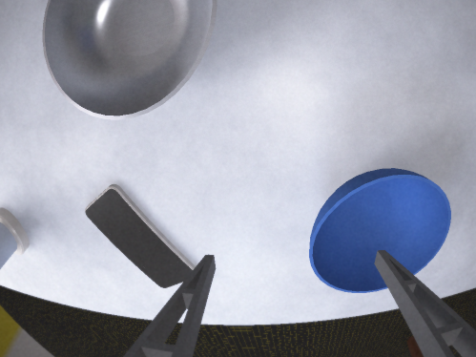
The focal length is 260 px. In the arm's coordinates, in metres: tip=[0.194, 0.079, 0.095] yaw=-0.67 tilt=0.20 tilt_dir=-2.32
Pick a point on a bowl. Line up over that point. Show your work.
Bowl: pixel (376, 225)
Going straight down, the gripper lands at: (286, 161)
Error right in the picture ~ 0.099 m
Error up in the picture ~ -0.071 m
Picture right, in the arm's axes = (cos(yaw), sin(yaw)) = (cos(-0.67), sin(-0.67)) = (0.784, -0.621)
Picture up, in the arm's axes = (-sin(yaw), cos(yaw)) = (0.621, 0.784)
Move = error right * picture right + error up * picture up = 0.099 * (0.784, -0.621) + (-0.071) * (0.621, 0.784) = (0.034, -0.117) m
Target = tip + move = (0.194, 0.079) + (0.034, -0.117) = (0.228, -0.038) m
Length of the move = sqrt(0.034**2 + (-0.117)**2) = 0.122 m
Lined up before the move (within 0.02 m)? 0.122 >= 0.02, so no
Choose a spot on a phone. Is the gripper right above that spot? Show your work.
Phone: pixel (137, 238)
Going straight down, the gripper lands at: (286, 161)
Error right in the picture ~ -0.166 m
Error up in the picture ~ -0.088 m
Picture right, in the arm's axes = (cos(yaw), sin(yaw)) = (cos(-0.67), sin(-0.67)) = (0.784, -0.621)
Picture up, in the arm's axes = (-sin(yaw), cos(yaw)) = (0.621, 0.784)
Move = error right * picture right + error up * picture up = -0.166 * (0.784, -0.621) + (-0.088) * (0.621, 0.784) = (-0.185, 0.034) m
Target = tip + move = (0.194, 0.079) + (-0.185, 0.034) = (0.009, 0.113) m
Length of the move = sqrt((-0.185)**2 + 0.034**2) = 0.188 m
Lined up (within 0.02 m)? 0.188 >= 0.02, so no
